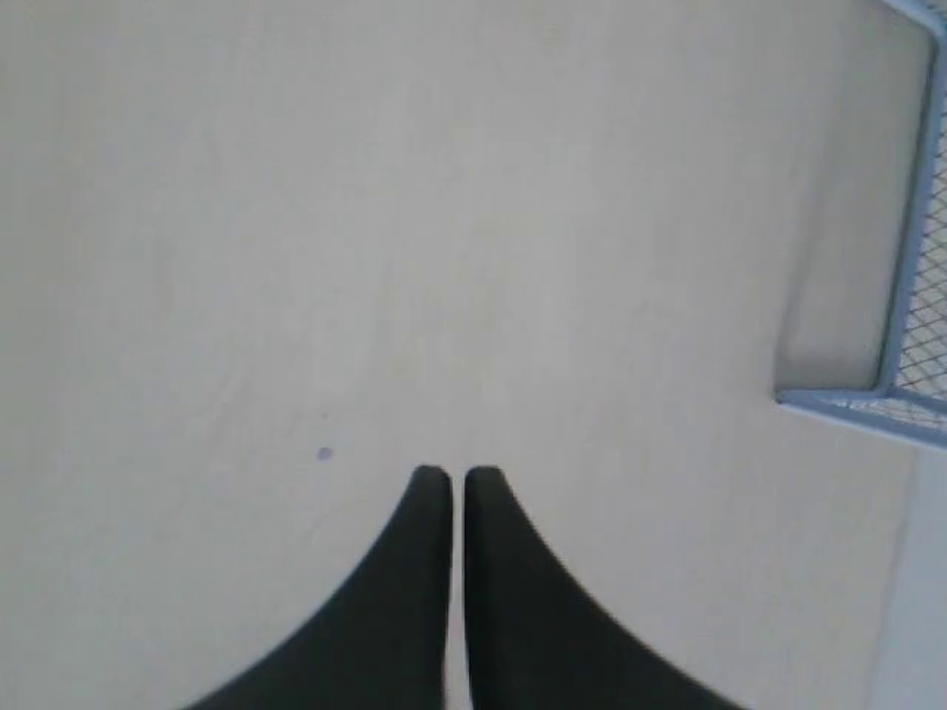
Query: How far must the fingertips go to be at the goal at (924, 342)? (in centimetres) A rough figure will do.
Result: 36
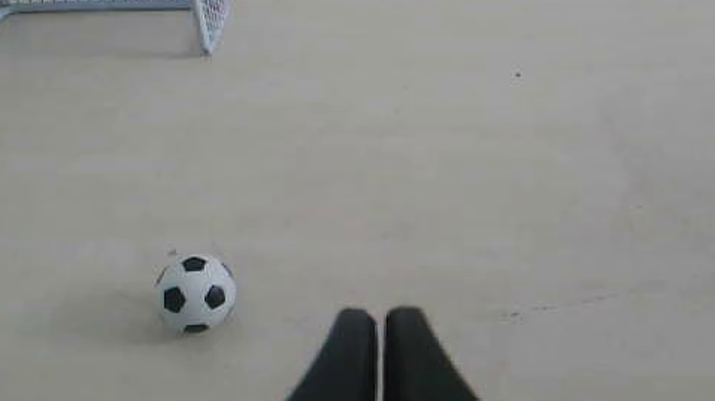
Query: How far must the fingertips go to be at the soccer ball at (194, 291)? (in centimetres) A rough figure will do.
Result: 22
